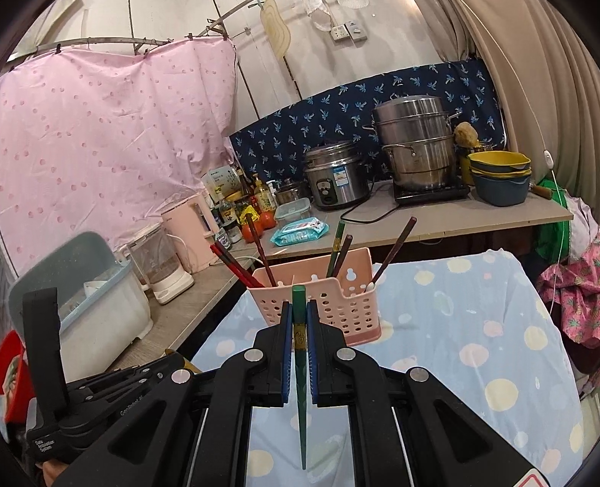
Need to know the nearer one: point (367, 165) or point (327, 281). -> point (327, 281)
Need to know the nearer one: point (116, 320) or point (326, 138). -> point (116, 320)
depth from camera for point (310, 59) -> 984 mm
